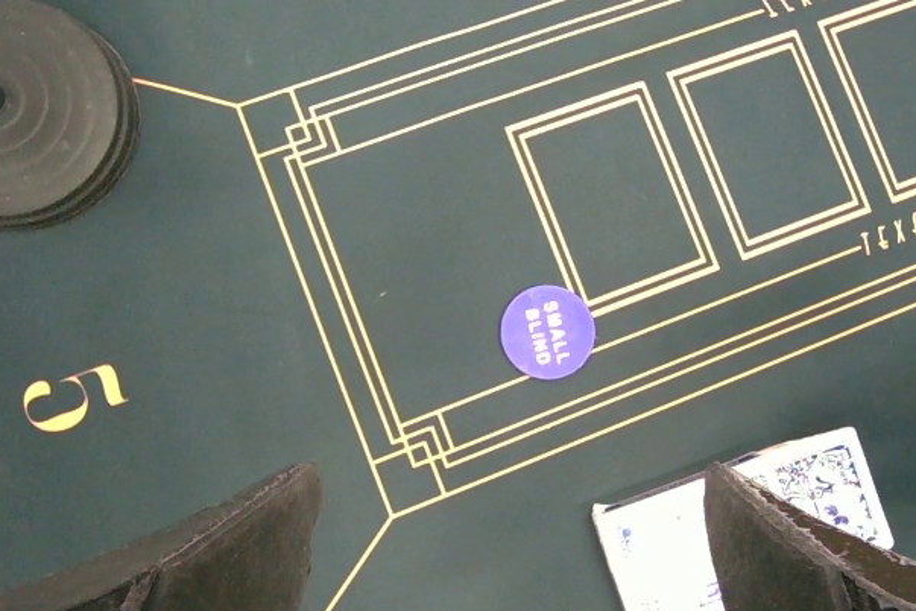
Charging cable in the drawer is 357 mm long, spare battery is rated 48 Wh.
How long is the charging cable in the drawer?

The charging cable is 357 mm long.

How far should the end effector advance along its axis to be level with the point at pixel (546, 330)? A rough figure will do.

6 inches forward.

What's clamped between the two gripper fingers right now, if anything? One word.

Nothing

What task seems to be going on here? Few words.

Handling items on a poker mat

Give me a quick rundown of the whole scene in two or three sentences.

A dark green mat printed with gold lines, card outlines and a number 5 fills the view. A purple disc marked SMALL BLIND lies on it, with a round black ribbed object at the top left. Two dark gripper fingers come in from the bottom, the right one overlapping a white box with blue markings.

